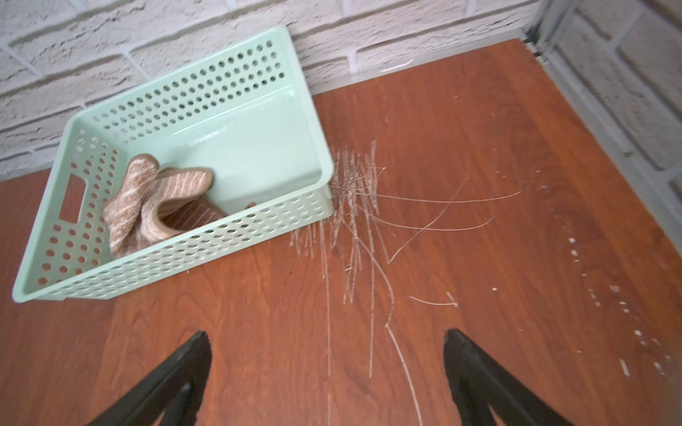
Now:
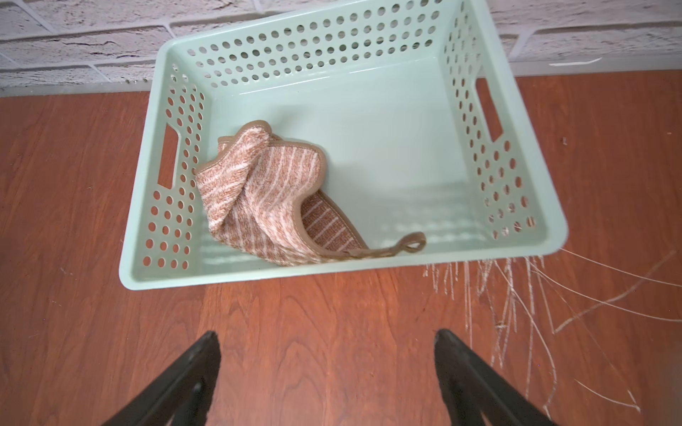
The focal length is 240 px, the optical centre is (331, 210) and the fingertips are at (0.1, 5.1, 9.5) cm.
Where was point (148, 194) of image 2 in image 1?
[47, 227]
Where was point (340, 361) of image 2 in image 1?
[224, 336]
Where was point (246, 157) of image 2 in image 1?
[134, 183]
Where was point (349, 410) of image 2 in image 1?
[231, 377]
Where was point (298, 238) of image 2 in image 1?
[155, 227]
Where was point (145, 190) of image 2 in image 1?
[44, 224]
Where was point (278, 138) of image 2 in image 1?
[176, 169]
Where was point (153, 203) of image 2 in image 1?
[53, 234]
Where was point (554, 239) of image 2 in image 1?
[326, 175]
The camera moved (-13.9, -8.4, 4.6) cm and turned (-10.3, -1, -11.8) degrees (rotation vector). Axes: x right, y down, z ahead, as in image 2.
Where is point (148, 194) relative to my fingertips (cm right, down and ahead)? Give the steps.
In image 1: (47, 227)
Lens distortion: small
With the camera's turn undone = (47, 227) rotated by (10.3, 1, 11.8) degrees = (57, 126)
Disparity in x = 57 - 148 = -91 px
Pixels from centre = 57 - 331 = -274 px
Depth = (focal length × move right - pixels from centre × move ahead) / disparity = (240 × (-13.9) - (-274) × 4.6) / (-91) = (-3336 - (-1260.4)) / (-91) = -2075.6 / (-91) = 22.8 cm
Right of the camera = (x - centre x) × depth / focal length = (148 - 331) × 22.8 / 240 = -17.4 cm
Down from the camera = (y - centre y) × depth / focal length = (194 - 210) × 22.8 / 240 = -1.5 cm
From the fingertips = (right, down, depth) - fingertips = (-17.4, -1.5, 22.8) - (0.1, 5.1, 9.5) = (-17.5, -6.6, 13.3) cm
Would the fingertips close on that exact spot? no
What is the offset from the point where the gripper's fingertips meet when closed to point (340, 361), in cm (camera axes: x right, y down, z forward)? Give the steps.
In image 1: (224, 336)
Lens distortion: small
With the camera's turn undone = (224, 336) rotated by (10.3, 1, 11.8) degrees = (218, 263)
Disparity in x = 218 - 340 = -122 px
Pixels from centre = 218 - 331 = -113 px
Depth = (focal length × move right - pixels from centre × move ahead) / disparity = (240 × (-13.9) - (-113) × 4.6) / (-122) = (-3336 - (-519.8)) / (-122) = -2816.2 / (-122) = 23.1 cm
Right of the camera ≈ 0.9 cm
Down from the camera ≈ 13.7 cm
From the fingertips = (right, down, depth) - fingertips = (0.9, 13.7, 23.1) - (0.1, 5.1, 9.5) = (0.8, 8.6, 13.6) cm
Would the fingertips close on that exact spot? no
